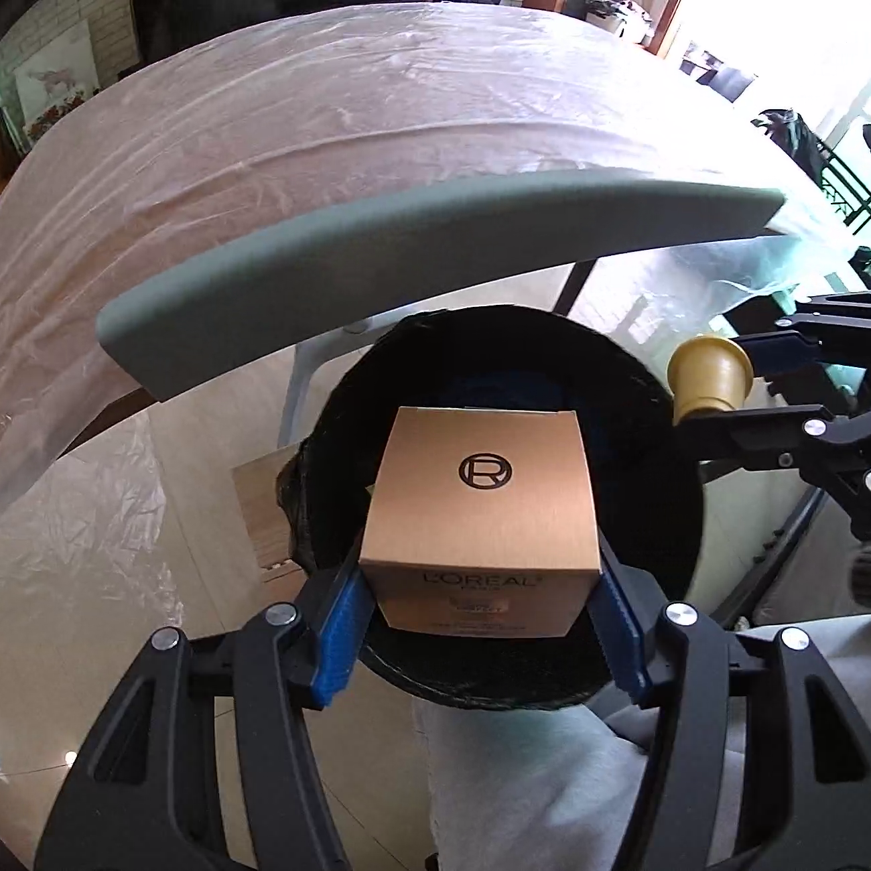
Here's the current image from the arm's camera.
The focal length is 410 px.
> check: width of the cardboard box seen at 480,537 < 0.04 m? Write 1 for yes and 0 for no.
0
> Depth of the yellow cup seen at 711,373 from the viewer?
13.4 cm or so.
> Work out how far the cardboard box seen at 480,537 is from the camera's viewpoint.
Its depth is about 9.2 cm.
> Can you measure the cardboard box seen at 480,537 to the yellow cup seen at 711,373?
About 10.7 cm apart.
